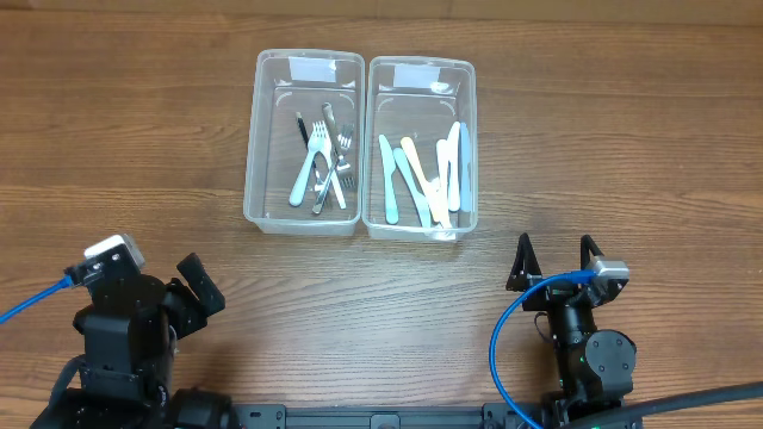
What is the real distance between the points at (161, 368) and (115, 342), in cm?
7.4
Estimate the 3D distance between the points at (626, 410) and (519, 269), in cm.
21.4
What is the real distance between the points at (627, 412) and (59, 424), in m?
0.599
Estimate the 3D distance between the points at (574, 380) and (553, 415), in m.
0.050
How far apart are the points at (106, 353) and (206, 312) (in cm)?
16.8
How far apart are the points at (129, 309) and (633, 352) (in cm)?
51.8
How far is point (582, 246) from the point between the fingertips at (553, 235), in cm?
4.9
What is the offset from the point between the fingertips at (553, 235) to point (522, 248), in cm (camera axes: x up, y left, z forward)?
-1.8, 4.7, -1.5
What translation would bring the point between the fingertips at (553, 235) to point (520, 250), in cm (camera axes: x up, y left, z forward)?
-2.1, 5.1, -1.6
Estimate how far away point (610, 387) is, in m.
0.590
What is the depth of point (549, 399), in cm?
72.5
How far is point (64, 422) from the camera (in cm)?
41.0
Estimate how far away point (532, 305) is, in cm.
72.1
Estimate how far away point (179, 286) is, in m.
0.556
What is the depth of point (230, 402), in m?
0.719
